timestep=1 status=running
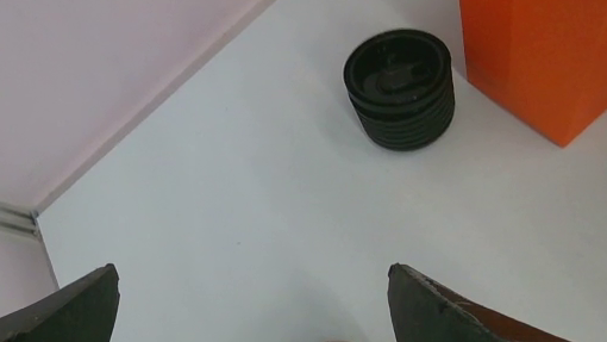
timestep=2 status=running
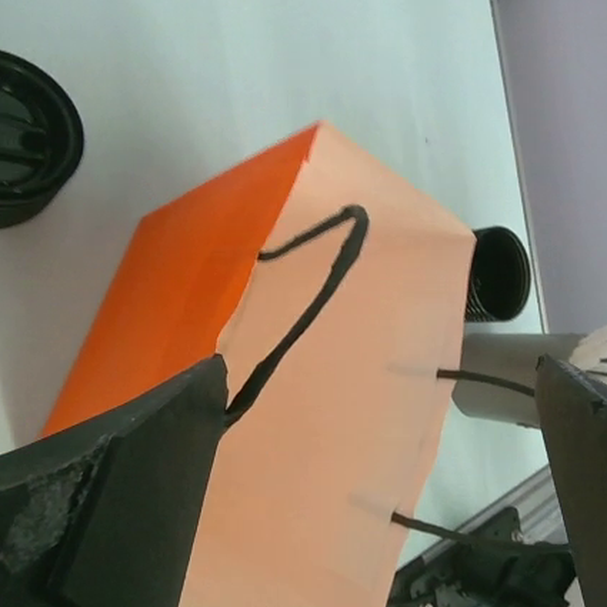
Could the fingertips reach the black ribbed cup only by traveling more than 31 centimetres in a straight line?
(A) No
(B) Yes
(B)

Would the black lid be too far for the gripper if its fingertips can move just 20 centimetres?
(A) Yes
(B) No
(A)

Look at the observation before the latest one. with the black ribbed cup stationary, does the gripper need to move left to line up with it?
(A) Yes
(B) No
(B)

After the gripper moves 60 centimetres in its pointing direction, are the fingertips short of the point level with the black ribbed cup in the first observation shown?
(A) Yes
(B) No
(B)

